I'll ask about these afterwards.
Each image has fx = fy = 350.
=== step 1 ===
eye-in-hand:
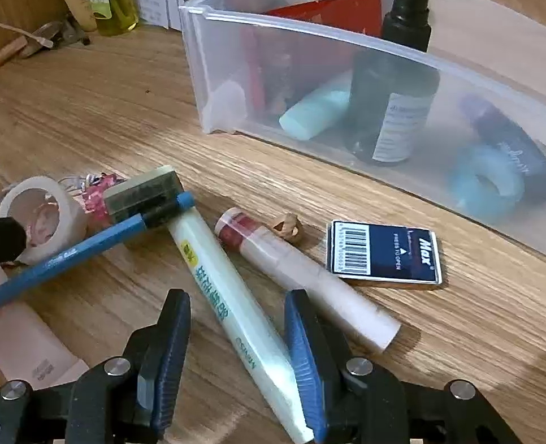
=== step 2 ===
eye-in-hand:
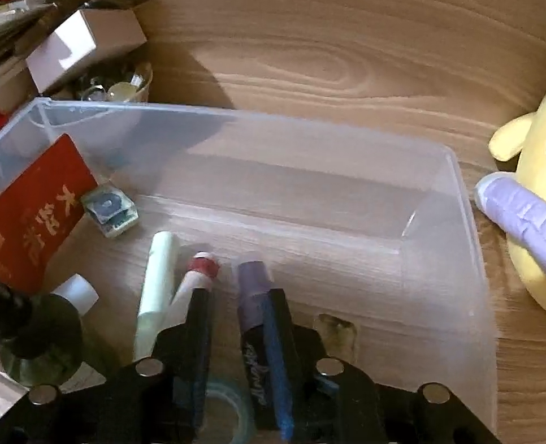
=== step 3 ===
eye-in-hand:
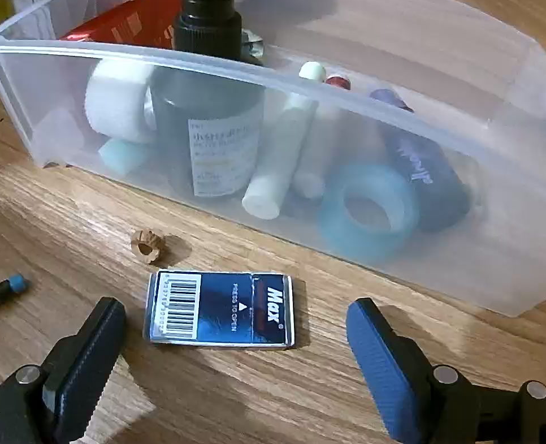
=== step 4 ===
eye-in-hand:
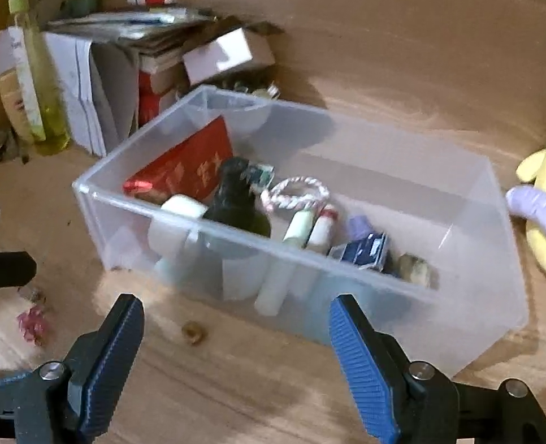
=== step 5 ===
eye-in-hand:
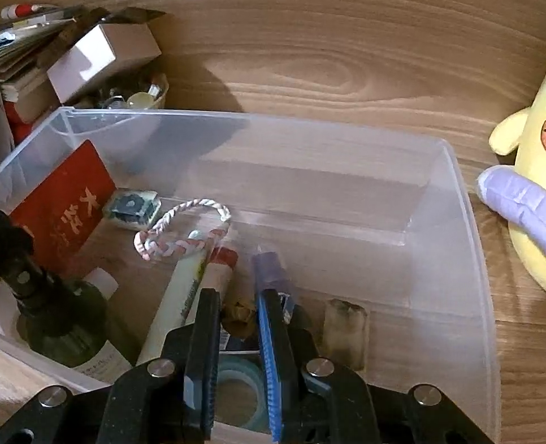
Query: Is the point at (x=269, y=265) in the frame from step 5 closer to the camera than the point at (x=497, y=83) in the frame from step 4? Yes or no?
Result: yes
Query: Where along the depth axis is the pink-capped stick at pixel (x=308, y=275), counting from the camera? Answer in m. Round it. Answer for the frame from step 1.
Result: approx. 0.13 m
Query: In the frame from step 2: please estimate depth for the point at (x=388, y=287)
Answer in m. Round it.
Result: approx. 0.20 m
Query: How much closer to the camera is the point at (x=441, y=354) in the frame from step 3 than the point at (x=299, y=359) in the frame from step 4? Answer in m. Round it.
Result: 0.08 m
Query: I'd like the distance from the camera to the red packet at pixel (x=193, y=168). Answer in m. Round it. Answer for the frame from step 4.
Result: approx. 0.26 m
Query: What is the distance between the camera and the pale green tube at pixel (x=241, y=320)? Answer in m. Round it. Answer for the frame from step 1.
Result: approx. 0.11 m
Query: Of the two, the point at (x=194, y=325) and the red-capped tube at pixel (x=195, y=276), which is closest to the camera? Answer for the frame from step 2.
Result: the point at (x=194, y=325)
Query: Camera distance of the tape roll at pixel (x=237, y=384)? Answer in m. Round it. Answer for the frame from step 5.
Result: approx. 0.15 m
